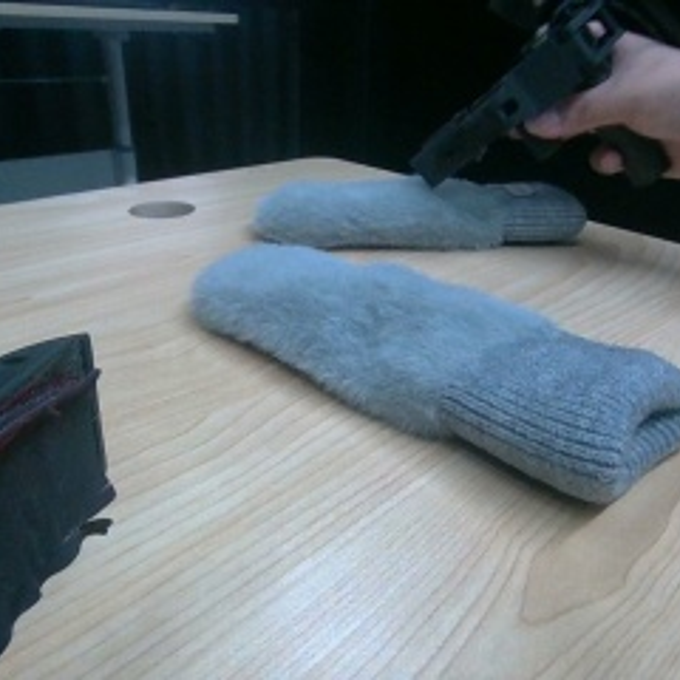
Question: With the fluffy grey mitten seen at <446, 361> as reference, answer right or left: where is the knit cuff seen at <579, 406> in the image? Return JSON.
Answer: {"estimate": "right"}

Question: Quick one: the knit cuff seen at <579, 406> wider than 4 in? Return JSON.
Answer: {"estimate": false}

